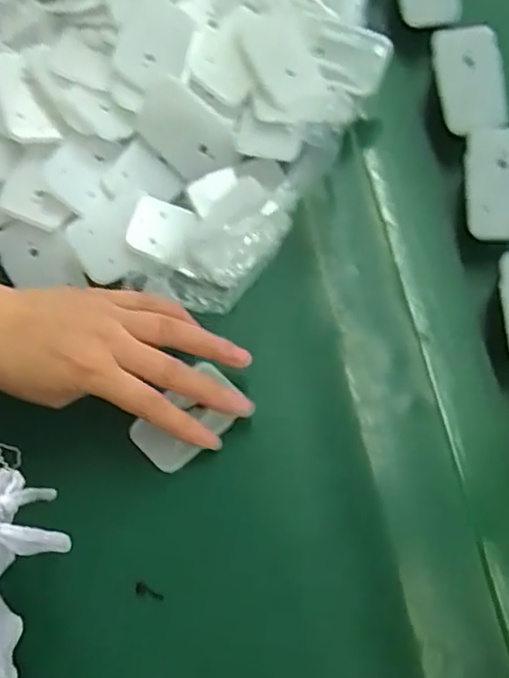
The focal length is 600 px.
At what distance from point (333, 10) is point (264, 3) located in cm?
5.0

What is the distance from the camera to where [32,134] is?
436mm

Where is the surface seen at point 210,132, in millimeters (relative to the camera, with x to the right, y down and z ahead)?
(-26, -126, 443)

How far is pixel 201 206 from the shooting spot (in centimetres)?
43.5

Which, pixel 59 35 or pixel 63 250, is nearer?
pixel 63 250

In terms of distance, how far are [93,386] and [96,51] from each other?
0.25 m

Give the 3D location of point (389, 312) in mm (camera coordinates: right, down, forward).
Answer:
(90, -10, 404)

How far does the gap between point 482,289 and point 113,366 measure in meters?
0.24

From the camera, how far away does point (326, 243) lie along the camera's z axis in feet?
1.40

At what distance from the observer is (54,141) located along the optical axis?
43.1 cm

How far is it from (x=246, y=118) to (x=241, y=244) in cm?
8.7

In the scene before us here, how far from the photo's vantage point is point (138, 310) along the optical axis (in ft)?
1.18

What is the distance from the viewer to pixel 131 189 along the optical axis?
0.44 meters

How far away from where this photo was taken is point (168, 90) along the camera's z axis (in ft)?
1.45

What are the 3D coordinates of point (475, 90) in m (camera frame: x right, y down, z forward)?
(0.152, -0.158, 0.454)

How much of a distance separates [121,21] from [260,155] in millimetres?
137

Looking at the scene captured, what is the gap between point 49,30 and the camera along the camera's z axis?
47.9 cm

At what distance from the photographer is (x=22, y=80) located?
0.44 metres

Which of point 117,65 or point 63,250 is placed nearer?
point 63,250

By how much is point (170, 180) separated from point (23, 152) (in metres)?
0.09
